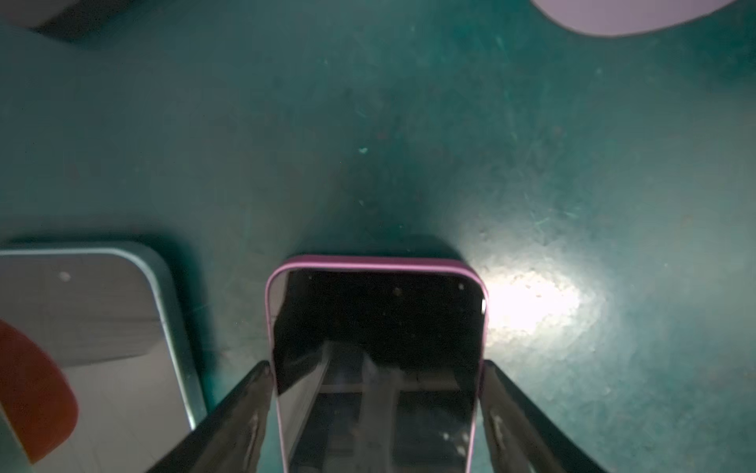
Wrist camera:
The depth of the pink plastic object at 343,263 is 85 mm.
